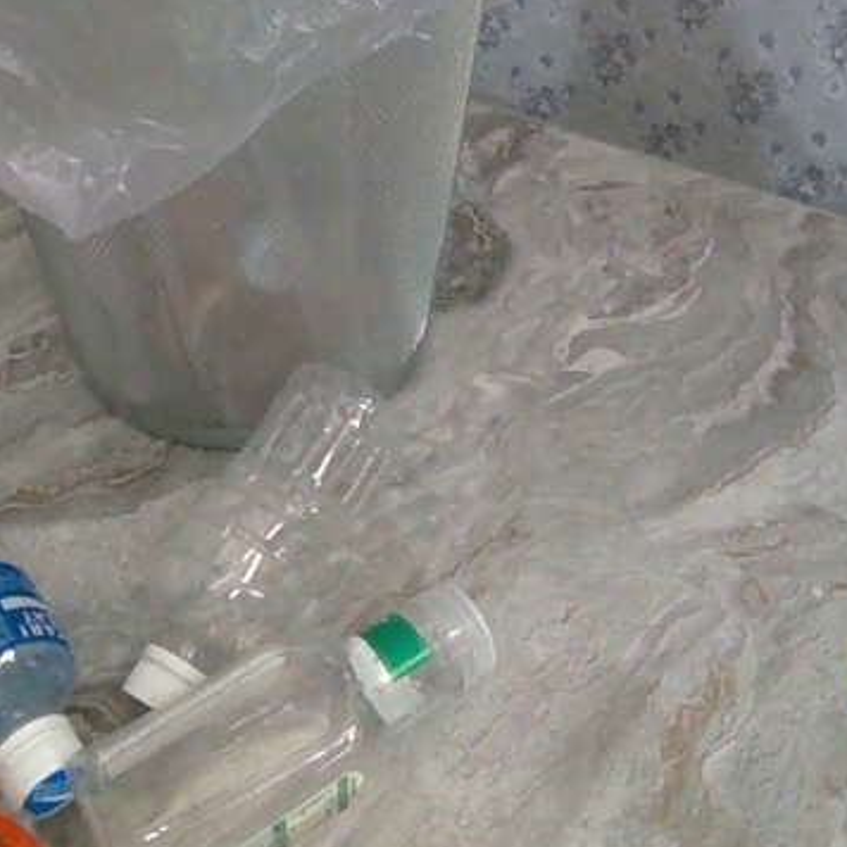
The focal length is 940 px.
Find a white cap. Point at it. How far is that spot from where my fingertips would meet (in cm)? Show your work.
Where the fingertips would meet: pixel (403, 647), depth ≈ 9.3 cm
White cap: pixel (27, 764), depth ≈ 32.7 cm
Ahead = object depth − fingertip depth = 32.7 − 9.3 = 23.4 cm
Right of the fingertips ≈ -12.9 cm
Down from the fingertips ≈ 13.0 cm
Straight-line distance = √(ahead² + right² + down²) = √(23.4² + (-12.9)² + 13.0²) = 29.7 cm
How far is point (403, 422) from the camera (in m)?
0.510
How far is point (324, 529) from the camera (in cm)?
45.0
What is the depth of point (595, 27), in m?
0.768
